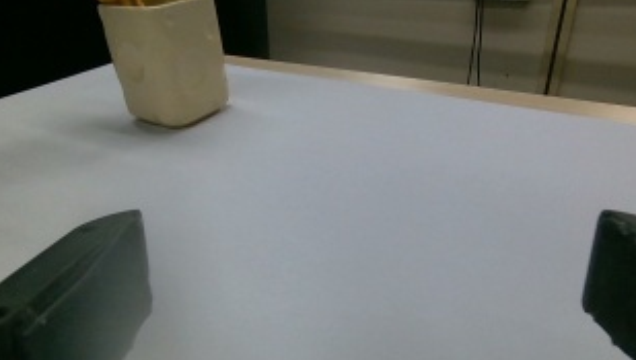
What's the camera depth reading for the surface at column 346, row 101 (centimeters)? No need to be exact.
46cm.

how far past the surface at column 503, row 225 is the surface at column 81, row 214, depth-wise
In centimeters, please. No need to be exact.
4cm.

does the camera sit more than 14cm from the surface at column 495, row 260
Yes.

Give me the difference in range between the surface at column 313, row 229 and the surface at column 134, row 268, the first being farther. In centimeters, please. No need to be exact.
19cm.

Find the depth of the surface at column 79, row 264. In centimeters, please. No need to be exact.
7cm.

Distance, the surface at column 79, row 264 to the surface at column 81, row 214 (centimeters)? No need to be exact.
27cm.

